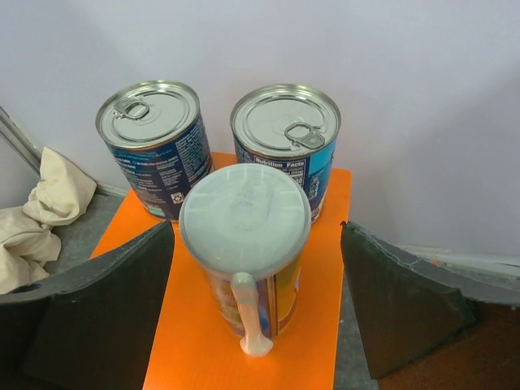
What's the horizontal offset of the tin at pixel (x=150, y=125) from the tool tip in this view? 0.085m left
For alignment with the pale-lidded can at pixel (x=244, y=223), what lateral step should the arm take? 0.005m left
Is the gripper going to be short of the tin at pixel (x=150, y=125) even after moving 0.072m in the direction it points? yes
